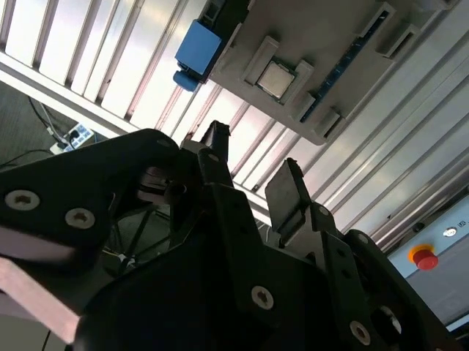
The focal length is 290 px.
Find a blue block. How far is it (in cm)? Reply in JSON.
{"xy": [198, 49], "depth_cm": 18.3}
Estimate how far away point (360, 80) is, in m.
0.336
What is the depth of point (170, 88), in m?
0.356
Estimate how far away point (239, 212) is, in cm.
8.8
